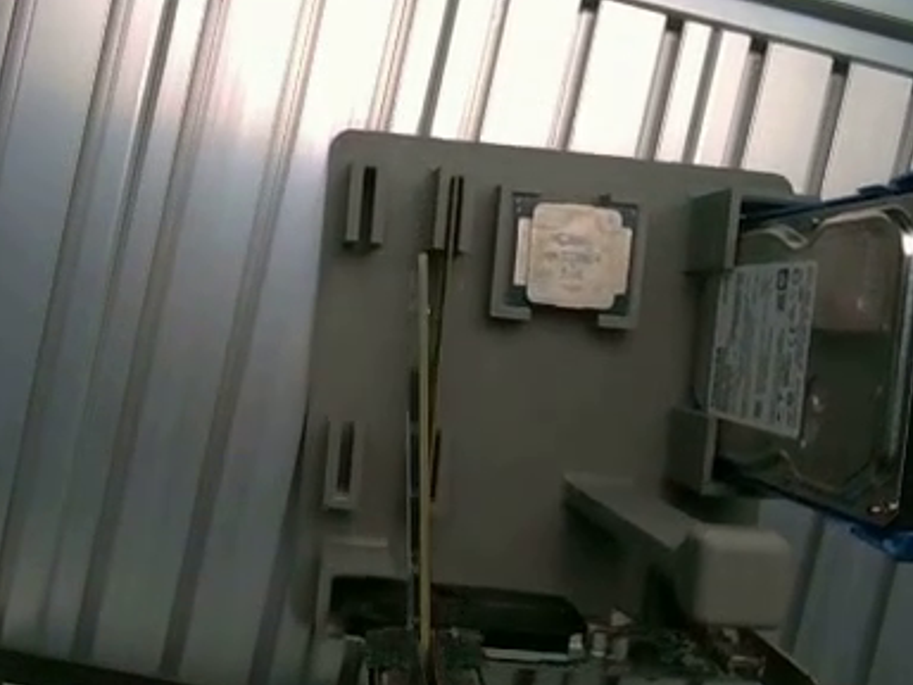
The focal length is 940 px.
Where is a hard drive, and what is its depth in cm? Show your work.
Position in the image: (845, 346)
Edge pixels: (818, 507), (874, 193)
Apparent size = √((874 - 818)² + (507 - 193)²) = 319 px
Actual size ≈ 10.4 cm
Distance = focal length × actual size / apparent size = 940 × 10.4 / 319 = 30.6 cm
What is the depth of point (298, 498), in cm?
41.1
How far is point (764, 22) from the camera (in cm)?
41.8
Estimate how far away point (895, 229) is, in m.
0.279
